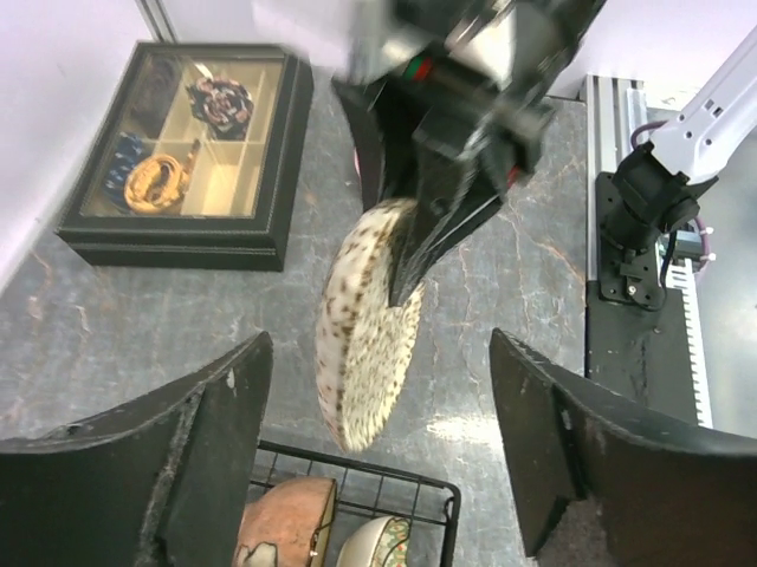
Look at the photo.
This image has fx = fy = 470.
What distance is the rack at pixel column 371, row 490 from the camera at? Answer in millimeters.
Approx. 460 mm.
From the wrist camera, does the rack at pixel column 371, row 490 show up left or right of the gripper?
Left.
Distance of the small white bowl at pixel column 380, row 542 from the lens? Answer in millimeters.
Approx. 369 mm.
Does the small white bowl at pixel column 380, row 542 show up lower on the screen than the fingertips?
Yes.
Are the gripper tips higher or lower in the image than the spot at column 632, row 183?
Lower.
